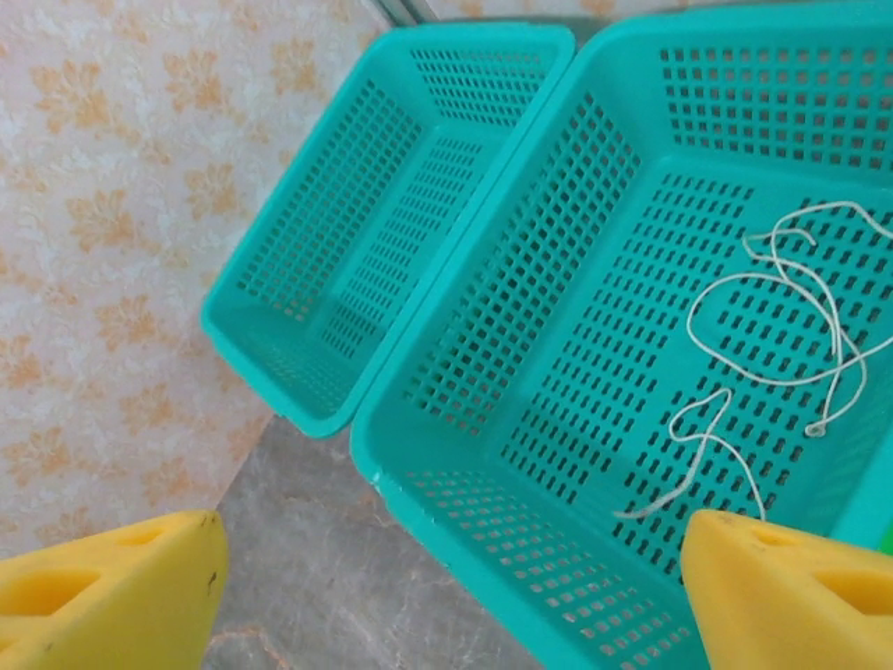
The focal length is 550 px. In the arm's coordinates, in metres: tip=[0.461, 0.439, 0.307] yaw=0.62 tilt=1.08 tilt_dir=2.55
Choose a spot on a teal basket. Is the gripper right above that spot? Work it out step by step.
Teal basket: pixel (528, 391)
Spot straight below the gripper: (729, 606)
Offset right in the picture ≈ -0.107 m
Offset up in the picture ≈ 0.149 m
Picture right, in the arm's axes = (cos(yaw), sin(yaw)) = (cos(0.62), sin(0.62)) = (0.814, 0.581)
Picture up, in the arm's axes = (-sin(yaw), cos(yaw)) = (-0.581, 0.814)
Move = offset right × picture right + offset up × picture up = -0.107 × (0.814, 0.581) + 0.149 × (-0.581, 0.814) = (-0.174, 0.059) m
New position = tip + move = (0.461, 0.439) + (-0.174, 0.059) = (0.287, 0.498) m
Distance to move = √((-0.174)² + 0.059²) = 0.184 m
Lined up (within 0.02 m)? 0.184 ≥ 0.02, so no
